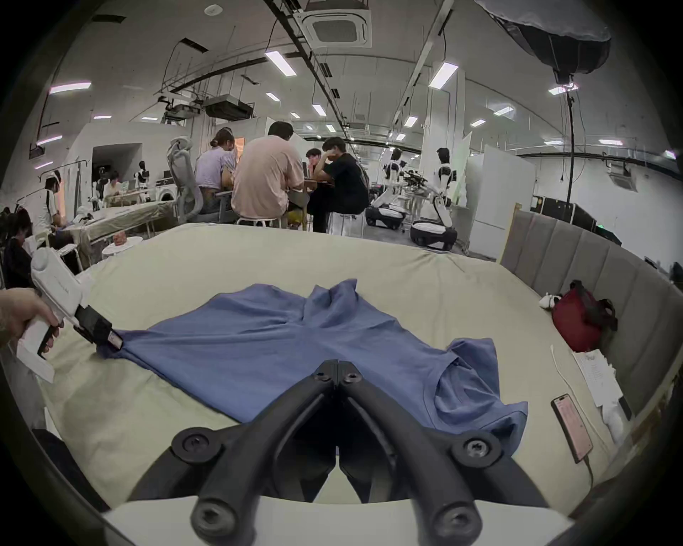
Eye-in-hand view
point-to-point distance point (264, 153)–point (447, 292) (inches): 55.3
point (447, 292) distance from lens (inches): 21.7
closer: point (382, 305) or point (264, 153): point (382, 305)
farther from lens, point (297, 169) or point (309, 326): point (297, 169)
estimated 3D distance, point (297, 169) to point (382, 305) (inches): 52.4
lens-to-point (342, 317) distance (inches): 14.9
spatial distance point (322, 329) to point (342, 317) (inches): 1.9
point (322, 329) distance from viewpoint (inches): 13.7
